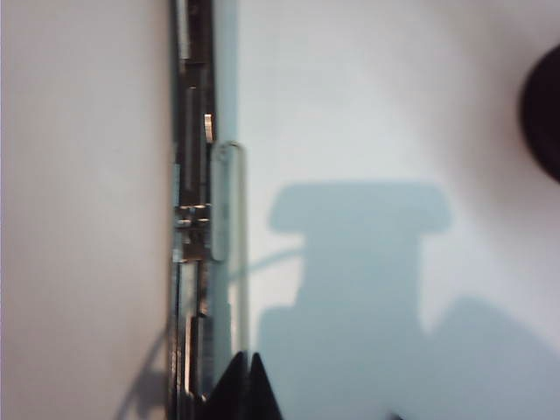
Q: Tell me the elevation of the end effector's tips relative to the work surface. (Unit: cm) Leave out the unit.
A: 9.5
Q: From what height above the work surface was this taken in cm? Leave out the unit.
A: 19.4
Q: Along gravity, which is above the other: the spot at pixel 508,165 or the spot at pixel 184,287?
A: spot at pixel 184,287
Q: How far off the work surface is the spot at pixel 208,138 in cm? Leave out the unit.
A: 2.8
